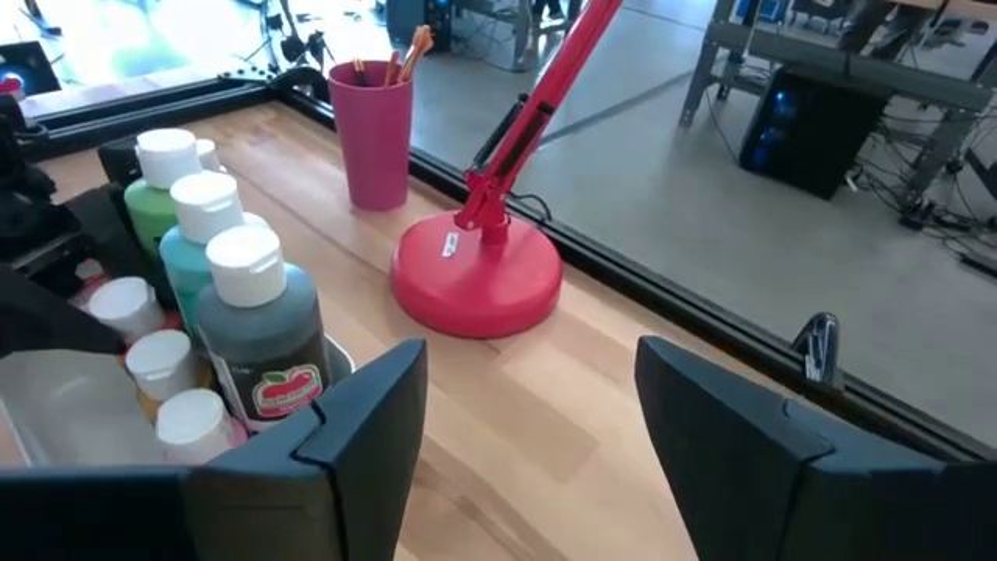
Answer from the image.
From one end to the other, the red cup is roughly 13.9 cm.
The white cap at x=243, y=248 is roughly 2.7 cm across.
The distance from the camera to the red cup is 44.0 cm.
The distance separating the white cap at x=243, y=248 and the red cup at x=371, y=108 is roughly 27.8 cm.
The red cup is roughly 6.4 cm across.
